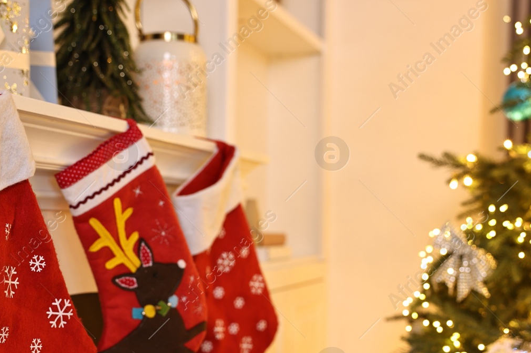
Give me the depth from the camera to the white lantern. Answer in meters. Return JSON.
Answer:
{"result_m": 1.47}
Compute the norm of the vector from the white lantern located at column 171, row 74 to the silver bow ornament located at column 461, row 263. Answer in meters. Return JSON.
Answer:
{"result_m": 0.61}
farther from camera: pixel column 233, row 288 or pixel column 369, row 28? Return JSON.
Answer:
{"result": "pixel column 369, row 28"}
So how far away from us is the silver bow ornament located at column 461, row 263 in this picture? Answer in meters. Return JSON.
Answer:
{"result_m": 1.62}
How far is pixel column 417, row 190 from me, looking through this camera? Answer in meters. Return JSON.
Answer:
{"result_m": 2.20}
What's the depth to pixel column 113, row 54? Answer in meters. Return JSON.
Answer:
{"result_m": 1.36}
